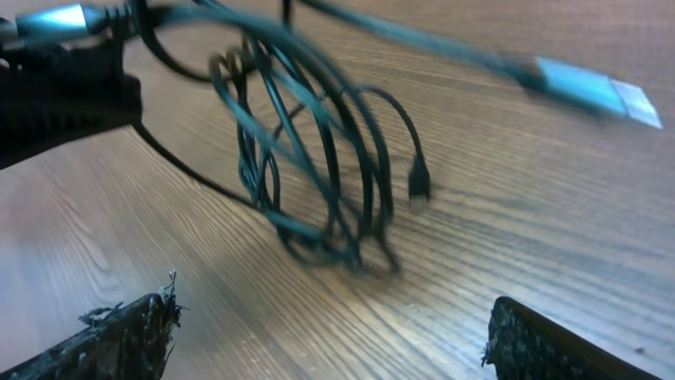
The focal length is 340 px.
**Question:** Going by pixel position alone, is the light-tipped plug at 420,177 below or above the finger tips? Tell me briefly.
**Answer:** The light-tipped plug at 420,177 appears above the finger tips in the photo.

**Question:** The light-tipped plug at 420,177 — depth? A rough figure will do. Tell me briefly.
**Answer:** Depth: 294 millimeters.

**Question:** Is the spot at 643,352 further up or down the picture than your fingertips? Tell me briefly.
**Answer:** The spot at 643,352 is further down in the picture.

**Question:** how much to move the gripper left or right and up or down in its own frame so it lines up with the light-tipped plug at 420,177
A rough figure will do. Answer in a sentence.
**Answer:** Move 72 millimeters to the right and 43 millimeters down.

